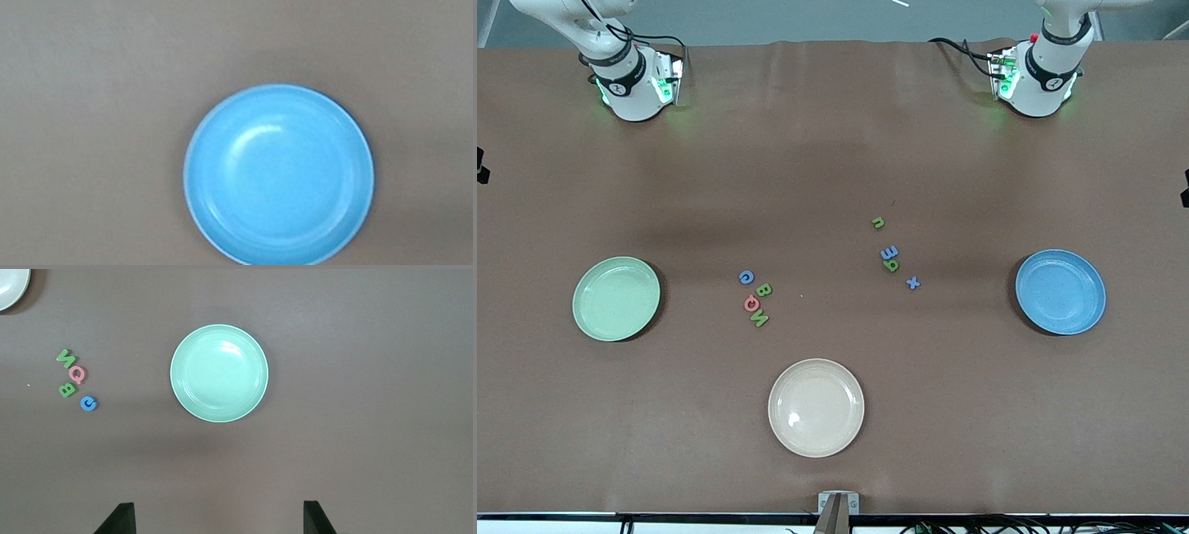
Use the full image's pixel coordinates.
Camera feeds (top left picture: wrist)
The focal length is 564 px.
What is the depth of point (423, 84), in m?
0.607
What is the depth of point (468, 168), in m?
0.618
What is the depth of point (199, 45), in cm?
60.1
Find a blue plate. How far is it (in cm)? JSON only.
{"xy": [280, 177], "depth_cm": 61.5}
